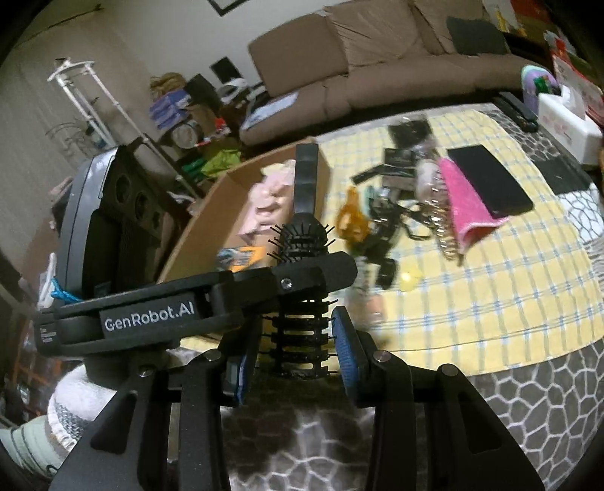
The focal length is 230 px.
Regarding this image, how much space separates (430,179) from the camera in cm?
26.8

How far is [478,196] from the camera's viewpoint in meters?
0.245

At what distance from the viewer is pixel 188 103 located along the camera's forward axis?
1.433 metres

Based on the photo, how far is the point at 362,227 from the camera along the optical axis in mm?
288

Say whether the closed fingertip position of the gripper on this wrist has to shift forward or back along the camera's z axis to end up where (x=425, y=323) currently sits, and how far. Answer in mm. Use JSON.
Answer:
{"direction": "forward", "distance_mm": 82}

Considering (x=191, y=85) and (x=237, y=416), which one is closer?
(x=237, y=416)

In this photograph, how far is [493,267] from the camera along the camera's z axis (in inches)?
7.82

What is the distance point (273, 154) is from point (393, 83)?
76.6 centimetres

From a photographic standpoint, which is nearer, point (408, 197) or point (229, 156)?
point (408, 197)

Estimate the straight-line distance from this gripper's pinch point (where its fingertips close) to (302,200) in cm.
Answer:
8.5

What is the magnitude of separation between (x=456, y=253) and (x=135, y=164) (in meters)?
0.323

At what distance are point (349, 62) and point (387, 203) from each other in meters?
1.287

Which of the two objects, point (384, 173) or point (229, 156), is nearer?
point (384, 173)

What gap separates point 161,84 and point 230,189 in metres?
1.794

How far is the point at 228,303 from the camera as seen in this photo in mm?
66

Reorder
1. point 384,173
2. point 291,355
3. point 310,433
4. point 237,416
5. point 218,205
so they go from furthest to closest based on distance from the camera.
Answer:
point 218,205 > point 384,173 > point 237,416 > point 310,433 > point 291,355

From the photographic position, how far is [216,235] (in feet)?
1.507

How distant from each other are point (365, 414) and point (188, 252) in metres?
0.380

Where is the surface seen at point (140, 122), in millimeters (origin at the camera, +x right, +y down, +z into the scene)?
(-1274, -1046, 1365)

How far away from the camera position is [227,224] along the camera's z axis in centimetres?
48.9

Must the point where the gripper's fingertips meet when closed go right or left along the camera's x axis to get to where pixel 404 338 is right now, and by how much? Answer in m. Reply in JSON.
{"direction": "right", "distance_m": 0.112}

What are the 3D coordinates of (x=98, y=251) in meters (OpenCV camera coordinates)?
(-0.085, 0.000, 0.073)

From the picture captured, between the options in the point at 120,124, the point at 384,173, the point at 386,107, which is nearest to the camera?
the point at 384,173

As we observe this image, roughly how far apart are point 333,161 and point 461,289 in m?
0.375

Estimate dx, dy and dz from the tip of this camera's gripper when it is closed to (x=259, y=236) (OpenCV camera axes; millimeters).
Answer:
(-60, -58, 236)

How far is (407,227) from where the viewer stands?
0.295m

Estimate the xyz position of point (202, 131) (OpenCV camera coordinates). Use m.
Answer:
(-0.740, -0.940, 1.557)
